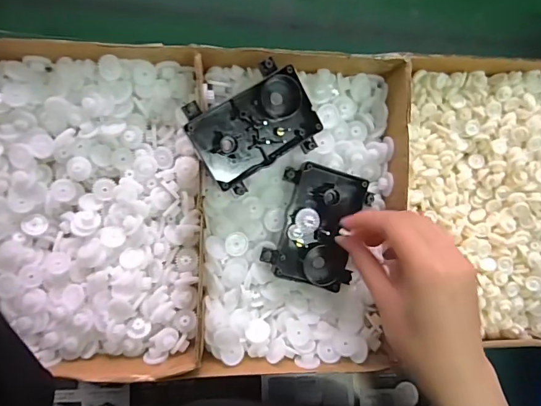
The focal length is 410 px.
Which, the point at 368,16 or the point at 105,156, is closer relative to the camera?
the point at 105,156

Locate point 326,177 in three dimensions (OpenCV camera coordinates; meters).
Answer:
(0.050, -0.022, 0.362)

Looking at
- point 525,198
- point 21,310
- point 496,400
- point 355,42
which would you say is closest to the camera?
point 496,400

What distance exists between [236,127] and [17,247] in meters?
0.208

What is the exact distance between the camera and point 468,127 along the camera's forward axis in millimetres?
369

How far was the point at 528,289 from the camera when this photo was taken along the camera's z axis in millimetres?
369

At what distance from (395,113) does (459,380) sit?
0.213 m

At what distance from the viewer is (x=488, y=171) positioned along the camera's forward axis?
1.214ft

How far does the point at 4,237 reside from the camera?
334 millimetres

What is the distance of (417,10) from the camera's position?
1.313ft

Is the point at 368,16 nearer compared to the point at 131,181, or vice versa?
the point at 131,181

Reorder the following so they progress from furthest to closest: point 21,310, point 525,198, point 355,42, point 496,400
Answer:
point 355,42 → point 525,198 → point 21,310 → point 496,400

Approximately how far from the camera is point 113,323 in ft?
1.107

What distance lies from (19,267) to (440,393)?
1.108ft

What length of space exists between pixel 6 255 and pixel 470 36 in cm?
46.7

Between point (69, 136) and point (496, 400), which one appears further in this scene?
point (69, 136)

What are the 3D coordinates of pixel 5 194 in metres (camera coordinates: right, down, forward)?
(-0.222, -0.007, 0.336)

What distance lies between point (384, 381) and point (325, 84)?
0.281 m

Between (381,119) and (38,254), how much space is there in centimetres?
32.4

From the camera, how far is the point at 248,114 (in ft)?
1.081

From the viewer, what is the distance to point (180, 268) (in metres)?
0.360

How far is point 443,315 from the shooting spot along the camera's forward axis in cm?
26.8

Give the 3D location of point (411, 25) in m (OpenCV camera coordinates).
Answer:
(0.137, -0.173, 0.400)
